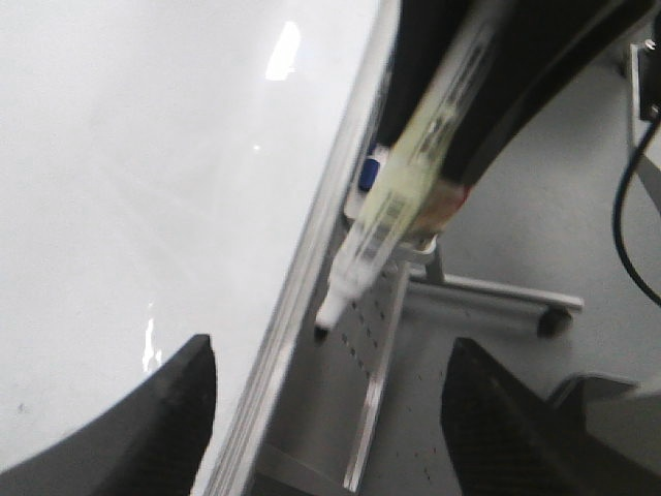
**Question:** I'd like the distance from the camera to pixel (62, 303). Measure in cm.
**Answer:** Around 23 cm.

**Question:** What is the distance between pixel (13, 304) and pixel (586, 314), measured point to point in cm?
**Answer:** Around 124 cm, point to point.

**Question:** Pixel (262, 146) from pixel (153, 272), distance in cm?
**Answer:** roughly 10 cm

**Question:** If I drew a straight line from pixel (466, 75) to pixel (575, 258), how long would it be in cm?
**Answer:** 127 cm

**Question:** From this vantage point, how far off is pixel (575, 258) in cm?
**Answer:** Roughly 126 cm.

